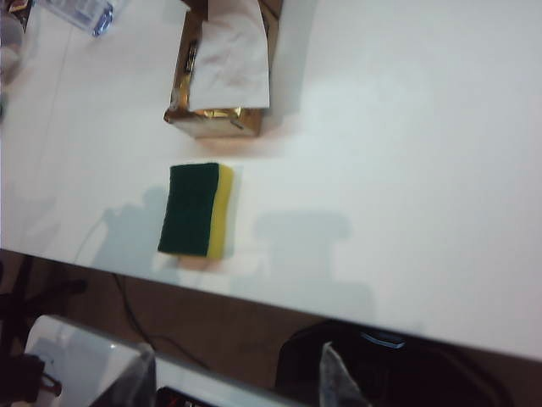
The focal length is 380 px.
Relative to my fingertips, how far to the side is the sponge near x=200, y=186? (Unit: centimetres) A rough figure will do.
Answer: Left 8 cm
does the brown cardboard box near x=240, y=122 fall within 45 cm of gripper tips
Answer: Yes
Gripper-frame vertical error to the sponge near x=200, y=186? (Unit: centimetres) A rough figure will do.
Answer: Down 12 cm
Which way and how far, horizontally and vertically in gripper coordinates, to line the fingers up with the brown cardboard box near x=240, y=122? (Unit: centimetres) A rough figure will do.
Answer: Left 3 cm, down 5 cm
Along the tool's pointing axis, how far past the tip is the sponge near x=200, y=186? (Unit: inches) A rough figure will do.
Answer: ~12 in
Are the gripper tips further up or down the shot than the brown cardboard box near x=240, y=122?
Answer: Down
